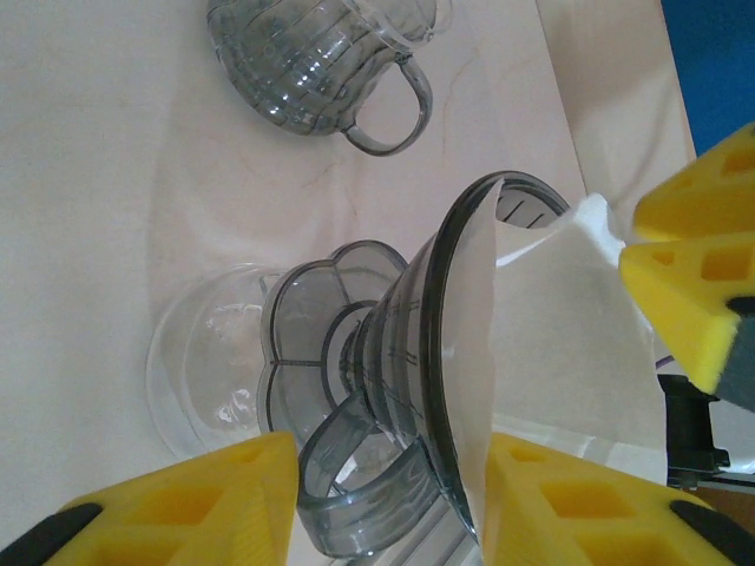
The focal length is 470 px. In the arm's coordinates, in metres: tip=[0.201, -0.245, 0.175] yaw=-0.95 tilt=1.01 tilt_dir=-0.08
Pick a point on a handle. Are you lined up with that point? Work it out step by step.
Handle: at (407, 64)
Where the gripper would land if it went straight down: (385, 455)
Offset right in the image ≈ 0.089 m
Offset up in the image ≈ 0.186 m
Image right, in the arm's axes = (cos(yaw), sin(yaw)) = (cos(-0.95), sin(-0.95)) = (0.582, -0.813)
Image up, in the arm's axes = (-sin(yaw), cos(yaw)) = (0.813, 0.582)
Move = offset right × image right + offset up × image up = 0.089 × (0.582, -0.813) + 0.186 × (0.813, 0.582) = (0.203, 0.036) m
Target = tip + move = (0.201, -0.245) + (0.203, 0.036) = (0.404, -0.209) m
Distance to move = √(0.203² + 0.036²) = 0.206 m
Lined up (within 0.02 m)? 0.206 ≥ 0.02, so no
